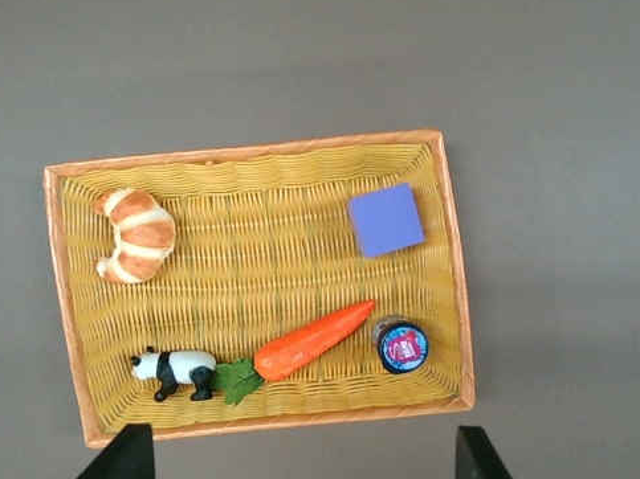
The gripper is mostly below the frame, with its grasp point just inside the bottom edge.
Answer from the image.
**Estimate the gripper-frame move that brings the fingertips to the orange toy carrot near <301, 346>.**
left 2.8 centimetres, down 5.8 centimetres and forward 37.2 centimetres

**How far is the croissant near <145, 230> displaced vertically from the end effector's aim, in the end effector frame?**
up 6.3 centimetres

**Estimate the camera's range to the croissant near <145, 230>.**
approx. 51.4 centimetres

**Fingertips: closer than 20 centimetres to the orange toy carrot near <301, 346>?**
no

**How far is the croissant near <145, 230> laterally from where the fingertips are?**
left 18.2 centimetres

